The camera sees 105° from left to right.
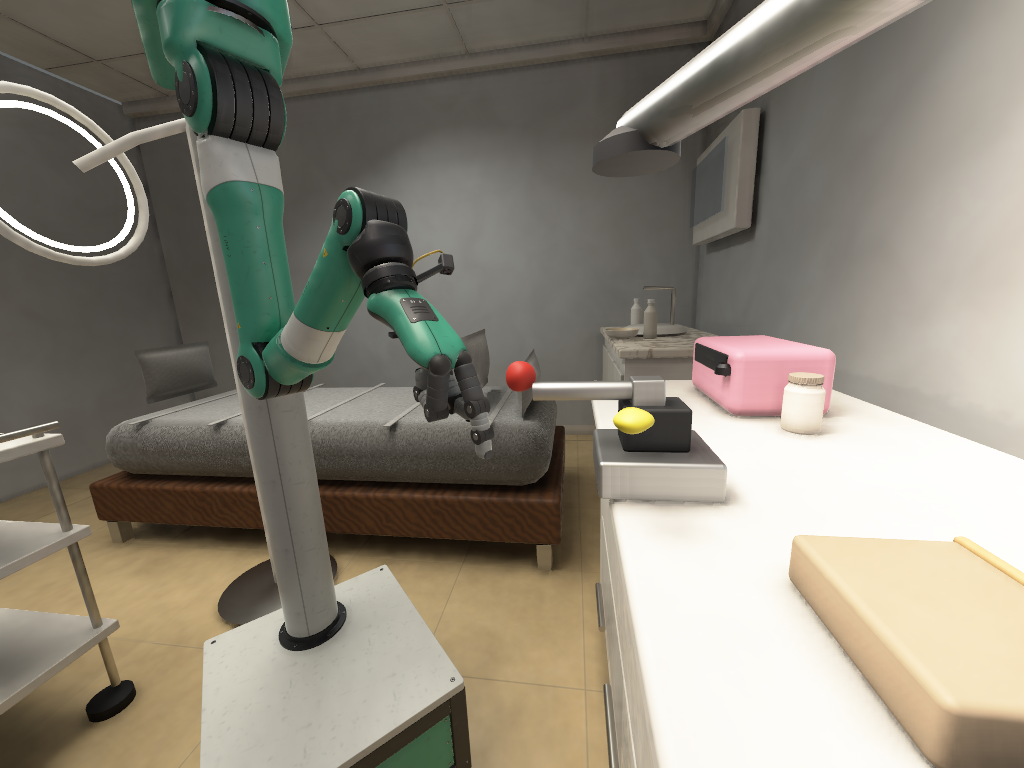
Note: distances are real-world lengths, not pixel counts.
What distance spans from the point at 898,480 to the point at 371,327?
322.0 centimetres

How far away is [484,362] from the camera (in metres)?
1.94

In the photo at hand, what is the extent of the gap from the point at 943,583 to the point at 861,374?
45.61 inches

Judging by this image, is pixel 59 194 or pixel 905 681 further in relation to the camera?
pixel 59 194

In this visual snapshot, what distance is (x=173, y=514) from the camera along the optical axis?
1.85m

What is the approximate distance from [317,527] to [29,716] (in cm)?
109.8

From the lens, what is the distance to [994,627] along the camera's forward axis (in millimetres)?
287

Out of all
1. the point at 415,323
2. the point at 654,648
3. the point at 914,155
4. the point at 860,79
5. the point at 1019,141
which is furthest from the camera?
the point at 860,79

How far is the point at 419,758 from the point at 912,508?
3.245 ft

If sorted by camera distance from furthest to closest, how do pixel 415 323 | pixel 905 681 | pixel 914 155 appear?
pixel 914 155
pixel 415 323
pixel 905 681

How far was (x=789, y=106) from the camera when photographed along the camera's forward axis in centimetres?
161.0

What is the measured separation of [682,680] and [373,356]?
3.29m

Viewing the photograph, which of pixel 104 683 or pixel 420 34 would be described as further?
pixel 420 34

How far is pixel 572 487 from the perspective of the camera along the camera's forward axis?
7.615 ft

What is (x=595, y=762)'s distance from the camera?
95.6 cm

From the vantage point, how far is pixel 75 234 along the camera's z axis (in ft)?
9.25

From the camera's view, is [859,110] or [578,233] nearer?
[859,110]

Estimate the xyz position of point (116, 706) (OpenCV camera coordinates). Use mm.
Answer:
(-1114, 908, 1118)

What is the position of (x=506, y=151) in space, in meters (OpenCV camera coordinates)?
(-0.039, -1.646, 2.810)

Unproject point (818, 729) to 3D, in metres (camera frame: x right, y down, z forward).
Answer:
(0.213, 0.241, 0.276)

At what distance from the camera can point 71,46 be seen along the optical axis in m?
2.41

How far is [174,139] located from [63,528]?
3477 millimetres

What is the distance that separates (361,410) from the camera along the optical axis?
6.263 feet
